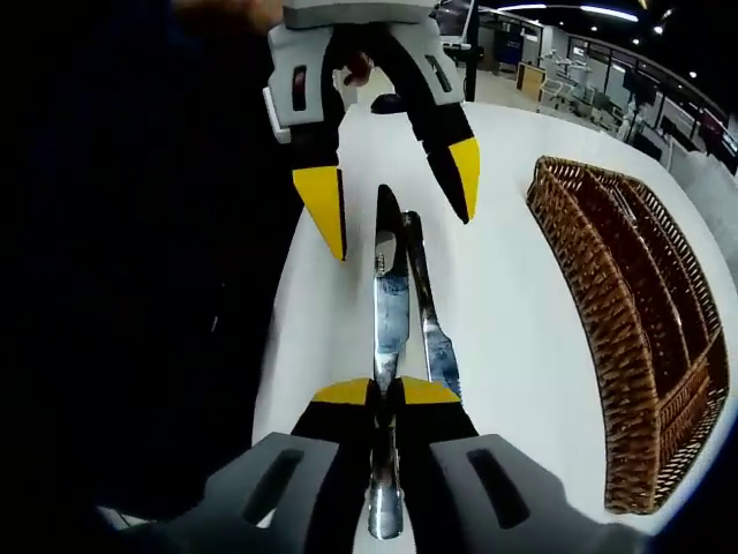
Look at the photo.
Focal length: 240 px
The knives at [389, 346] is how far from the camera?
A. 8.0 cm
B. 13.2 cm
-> B.
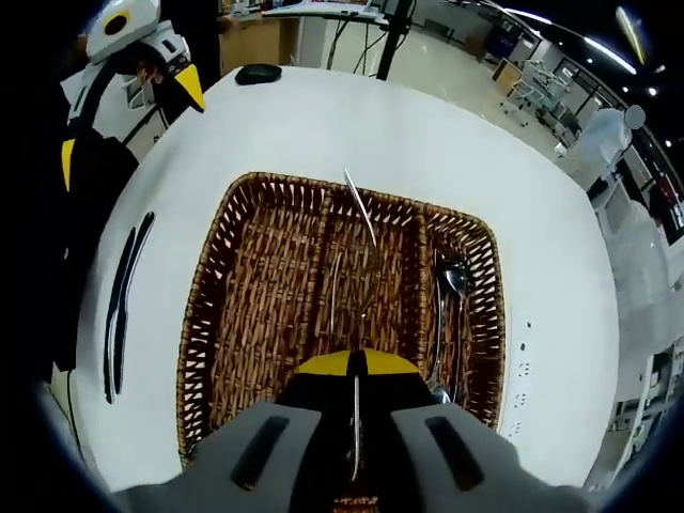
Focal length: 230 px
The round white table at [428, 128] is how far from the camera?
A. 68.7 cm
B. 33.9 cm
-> B.
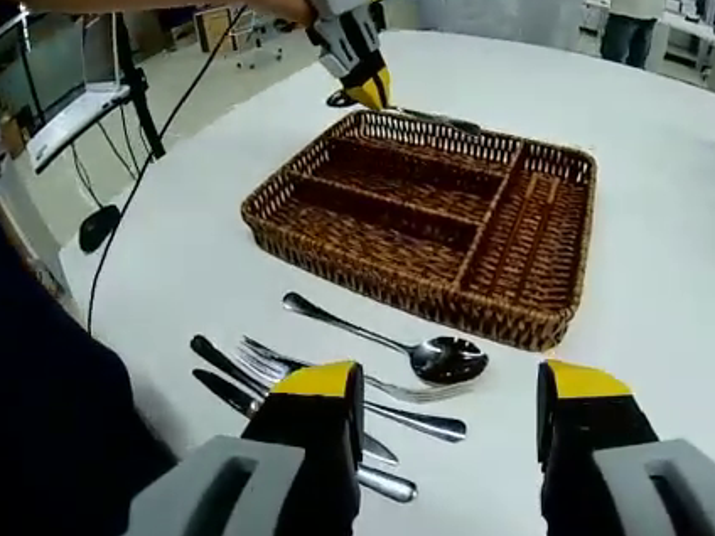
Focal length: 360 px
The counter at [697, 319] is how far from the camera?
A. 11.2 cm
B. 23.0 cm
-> B.
